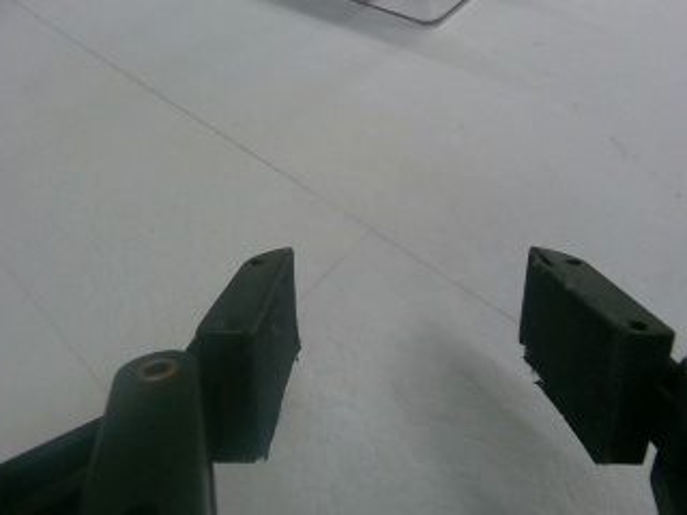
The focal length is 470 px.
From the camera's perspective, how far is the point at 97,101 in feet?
0.739

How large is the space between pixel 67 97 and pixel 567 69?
233mm

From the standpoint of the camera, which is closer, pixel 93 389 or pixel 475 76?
pixel 93 389

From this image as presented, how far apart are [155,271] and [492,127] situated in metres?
0.137

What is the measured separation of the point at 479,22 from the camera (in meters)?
0.224

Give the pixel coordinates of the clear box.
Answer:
[413,11]

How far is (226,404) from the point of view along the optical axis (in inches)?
2.86

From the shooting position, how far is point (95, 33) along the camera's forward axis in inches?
10.39

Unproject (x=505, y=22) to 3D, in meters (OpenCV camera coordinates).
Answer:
(0.079, -0.114, 0.221)

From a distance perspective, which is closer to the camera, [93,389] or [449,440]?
[449,440]

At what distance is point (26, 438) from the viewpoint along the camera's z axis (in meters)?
0.136

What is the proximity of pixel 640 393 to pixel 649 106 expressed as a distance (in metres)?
0.157

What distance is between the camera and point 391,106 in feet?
0.643

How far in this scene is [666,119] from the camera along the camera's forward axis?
0.173 m

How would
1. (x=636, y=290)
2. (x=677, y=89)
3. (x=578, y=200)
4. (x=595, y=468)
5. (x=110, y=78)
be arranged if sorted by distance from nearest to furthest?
(x=595, y=468)
(x=636, y=290)
(x=578, y=200)
(x=677, y=89)
(x=110, y=78)

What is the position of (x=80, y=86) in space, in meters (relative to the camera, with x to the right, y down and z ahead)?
(-0.129, -0.084, 0.235)

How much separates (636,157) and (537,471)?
0.119 meters

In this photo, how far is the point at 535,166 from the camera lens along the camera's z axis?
0.168 meters
